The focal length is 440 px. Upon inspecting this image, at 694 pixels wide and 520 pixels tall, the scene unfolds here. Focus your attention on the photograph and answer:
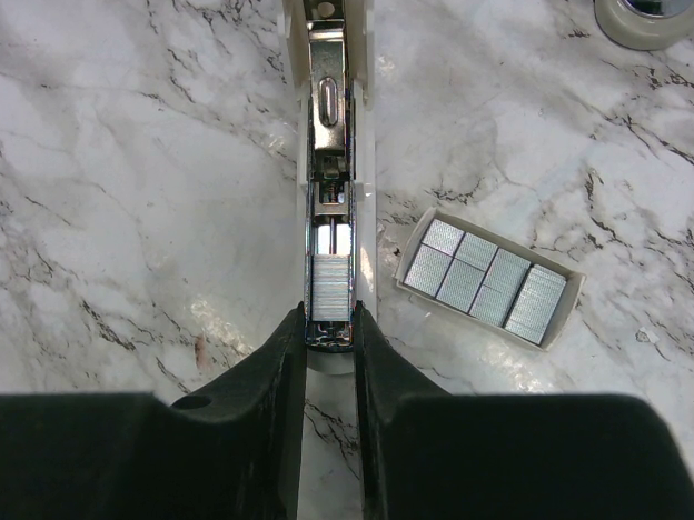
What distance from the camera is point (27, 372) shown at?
0.174 meters

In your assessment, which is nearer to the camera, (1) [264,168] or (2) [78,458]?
(2) [78,458]

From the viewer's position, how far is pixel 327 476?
0.155m

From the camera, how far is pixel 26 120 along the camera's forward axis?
194mm

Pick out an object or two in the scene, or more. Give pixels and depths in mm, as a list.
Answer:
- open staple tray [491, 275]: 154 mm
- silvery staple strip [331, 287]: 140 mm

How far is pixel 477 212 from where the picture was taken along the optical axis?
0.543 ft

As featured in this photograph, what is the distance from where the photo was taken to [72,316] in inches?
6.92

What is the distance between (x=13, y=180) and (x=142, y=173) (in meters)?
0.060

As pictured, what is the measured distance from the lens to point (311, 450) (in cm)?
15.7

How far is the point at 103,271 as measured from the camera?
0.583 ft

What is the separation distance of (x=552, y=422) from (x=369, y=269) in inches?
5.23

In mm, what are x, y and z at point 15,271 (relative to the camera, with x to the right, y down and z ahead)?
(-140, 5, 182)

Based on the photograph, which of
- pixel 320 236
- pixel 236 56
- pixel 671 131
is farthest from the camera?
pixel 236 56

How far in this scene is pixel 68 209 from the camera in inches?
7.25

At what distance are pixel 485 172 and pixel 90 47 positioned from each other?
0.600ft

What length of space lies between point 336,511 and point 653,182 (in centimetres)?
16.7

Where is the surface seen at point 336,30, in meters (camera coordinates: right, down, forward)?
(-0.003, -0.067, 0.128)

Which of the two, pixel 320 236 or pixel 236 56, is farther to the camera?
pixel 236 56
